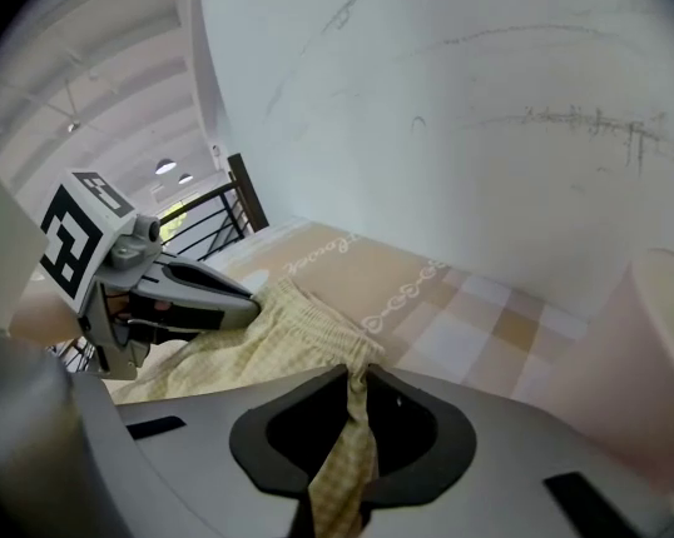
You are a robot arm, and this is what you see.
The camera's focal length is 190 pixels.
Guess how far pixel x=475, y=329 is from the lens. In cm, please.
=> About 11.2 cm.
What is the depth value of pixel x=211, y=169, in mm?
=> About 4417 mm.
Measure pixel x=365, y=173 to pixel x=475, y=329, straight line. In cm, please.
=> About 20.8 cm.
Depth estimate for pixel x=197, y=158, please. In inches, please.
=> About 162.4 in.
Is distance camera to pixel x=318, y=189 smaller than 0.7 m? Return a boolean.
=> True
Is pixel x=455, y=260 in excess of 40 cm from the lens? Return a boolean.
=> False
